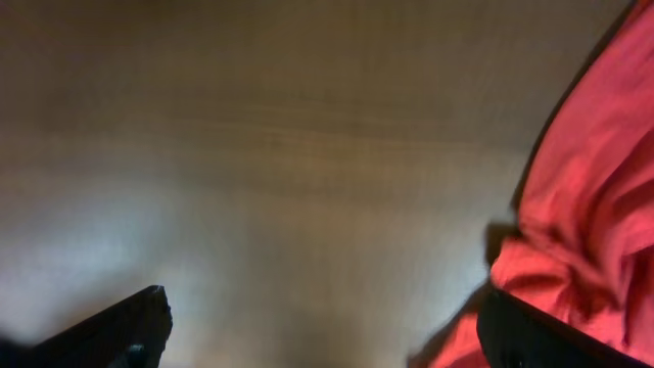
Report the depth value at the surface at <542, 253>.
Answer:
0.284 metres
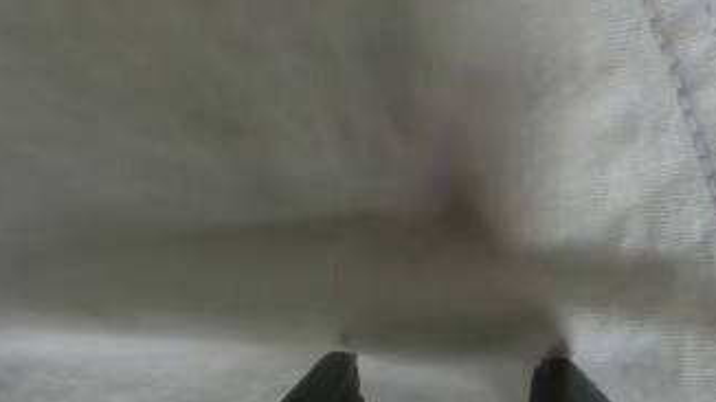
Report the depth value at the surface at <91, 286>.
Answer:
0.120 metres
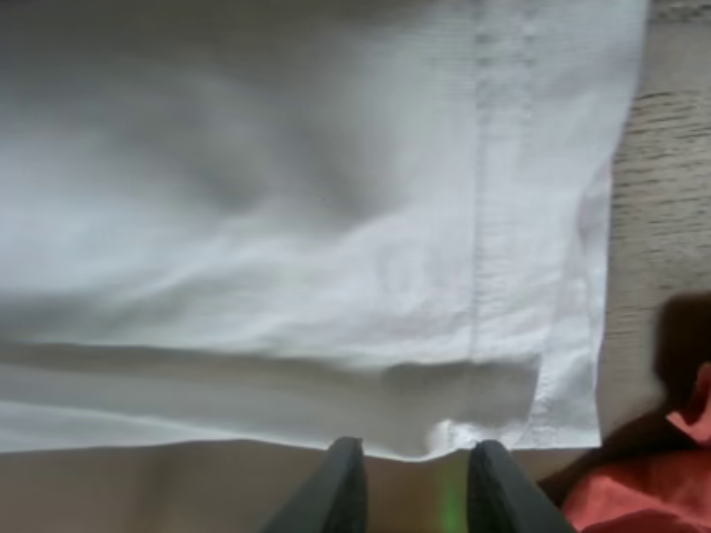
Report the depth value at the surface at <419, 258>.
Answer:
0.126 metres
